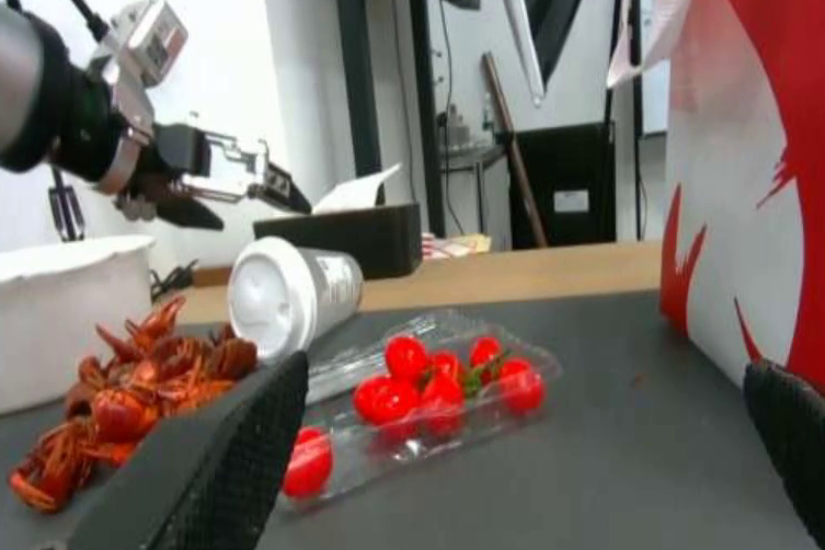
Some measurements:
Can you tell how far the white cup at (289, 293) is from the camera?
The white cup at (289, 293) sits about 18.6 inches away.
